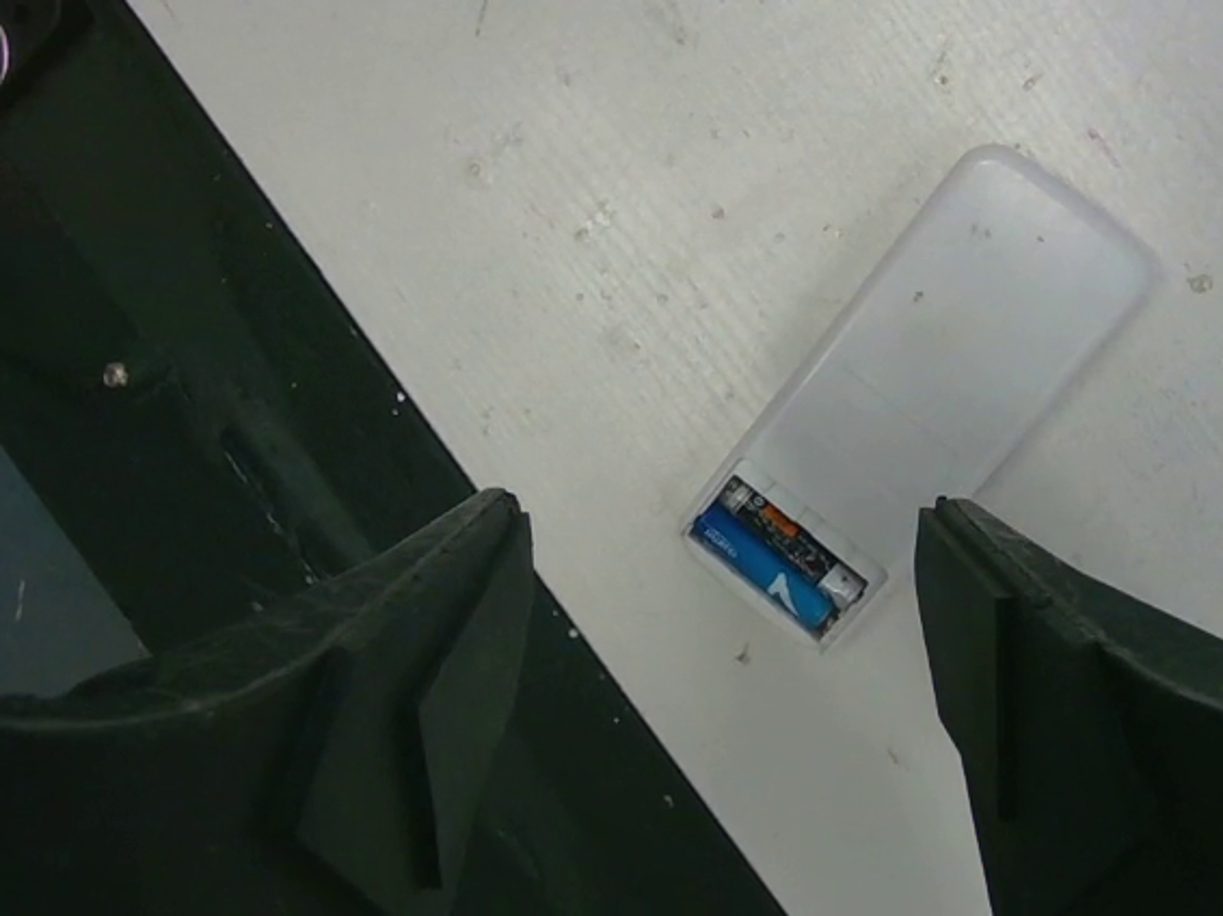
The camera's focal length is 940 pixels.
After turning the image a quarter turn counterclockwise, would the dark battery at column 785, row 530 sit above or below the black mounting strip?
above

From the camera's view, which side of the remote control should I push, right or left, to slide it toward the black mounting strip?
right

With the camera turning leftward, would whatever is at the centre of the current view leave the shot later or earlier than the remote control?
later

